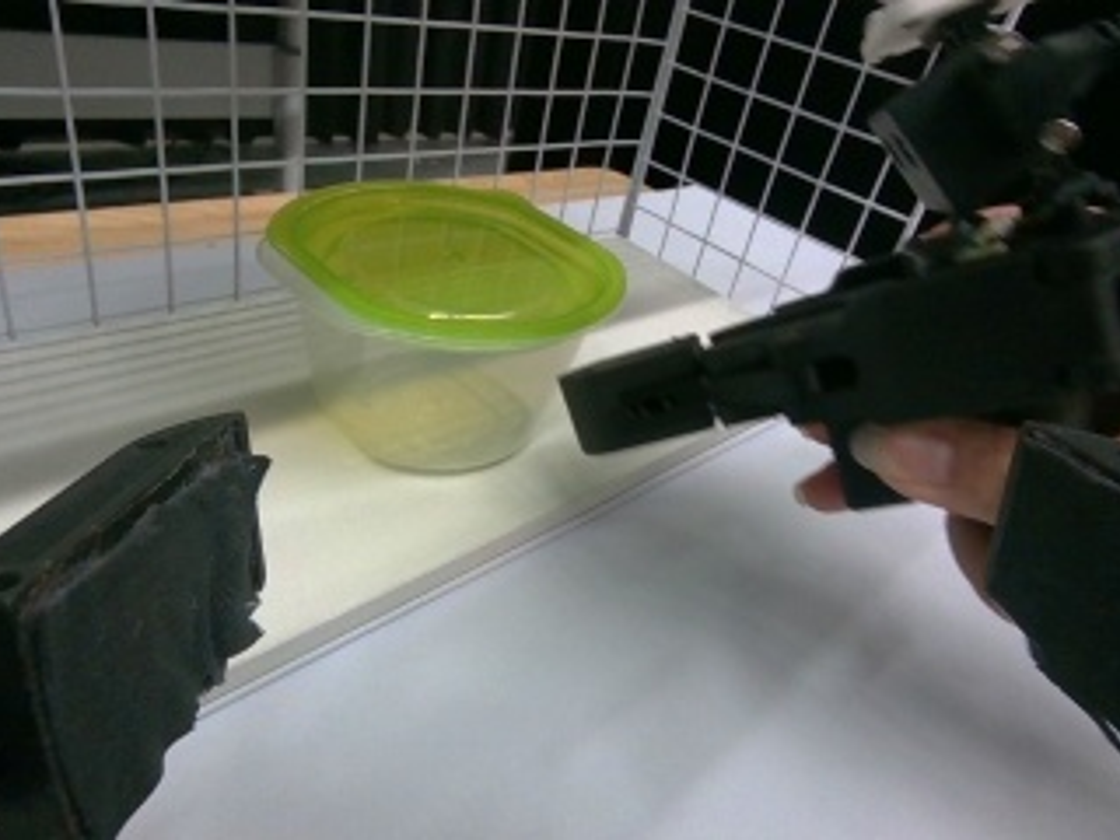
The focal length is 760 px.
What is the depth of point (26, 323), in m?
0.255
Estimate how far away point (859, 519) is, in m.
0.297
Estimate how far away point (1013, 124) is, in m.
0.139
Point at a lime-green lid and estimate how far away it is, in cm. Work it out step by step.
Location: (442, 264)
Edges: (279, 250), (624, 281)
Size in pixels = √((624 − 279)² + (281 − 250)²) = 346 px
True size ≈ 10.2 cm
Depth = focal length × true size / size in pixels = 760 × 10.2 / 346 = 22.4 cm
